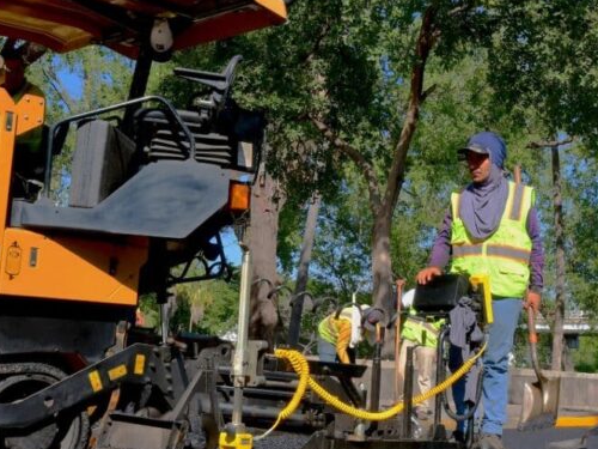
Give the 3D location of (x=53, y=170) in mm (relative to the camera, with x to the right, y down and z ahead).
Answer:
(-1229, -269, 5294)

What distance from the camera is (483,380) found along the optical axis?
6.00 metres

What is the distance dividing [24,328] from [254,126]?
155 cm

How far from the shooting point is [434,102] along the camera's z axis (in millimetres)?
27507

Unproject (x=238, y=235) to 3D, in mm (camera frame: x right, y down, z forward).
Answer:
(-293, 52, 5097)

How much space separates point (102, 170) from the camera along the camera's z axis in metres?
5.18

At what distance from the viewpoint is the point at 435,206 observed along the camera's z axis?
40.9 m

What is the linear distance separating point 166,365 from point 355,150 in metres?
14.4

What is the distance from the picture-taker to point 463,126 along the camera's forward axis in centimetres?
2658

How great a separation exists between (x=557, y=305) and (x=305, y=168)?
2097 centimetres

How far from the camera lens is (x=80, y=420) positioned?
17.9ft

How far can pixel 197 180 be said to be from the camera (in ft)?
17.3

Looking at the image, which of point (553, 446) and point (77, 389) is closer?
point (77, 389)

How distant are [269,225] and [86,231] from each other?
51.1 ft

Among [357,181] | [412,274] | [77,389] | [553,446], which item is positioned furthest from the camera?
[412,274]

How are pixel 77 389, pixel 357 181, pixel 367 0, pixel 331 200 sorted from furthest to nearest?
pixel 357 181
pixel 331 200
pixel 367 0
pixel 77 389

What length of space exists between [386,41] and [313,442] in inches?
524

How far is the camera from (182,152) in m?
5.48

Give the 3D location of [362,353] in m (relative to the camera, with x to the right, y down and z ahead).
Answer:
(1.69, 3.41, 27.64)

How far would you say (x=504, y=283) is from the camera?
6.01 metres

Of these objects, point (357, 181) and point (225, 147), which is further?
point (357, 181)

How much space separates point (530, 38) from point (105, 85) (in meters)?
14.8

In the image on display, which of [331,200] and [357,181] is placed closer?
[331,200]
